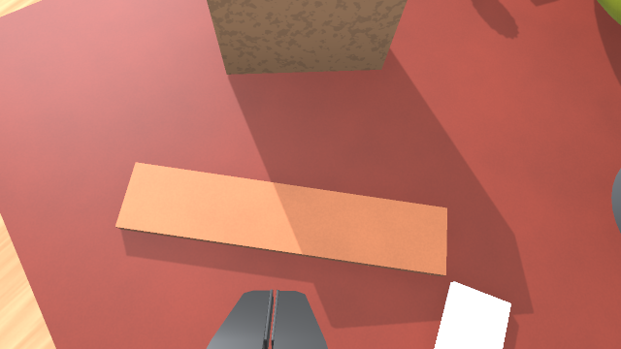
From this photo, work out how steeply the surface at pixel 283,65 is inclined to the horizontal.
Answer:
90 deg
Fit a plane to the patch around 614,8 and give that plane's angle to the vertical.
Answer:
39 deg
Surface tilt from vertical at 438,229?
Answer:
90 deg
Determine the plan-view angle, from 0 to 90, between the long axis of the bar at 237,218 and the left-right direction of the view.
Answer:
8 deg
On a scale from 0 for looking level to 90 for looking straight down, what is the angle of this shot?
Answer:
70 deg
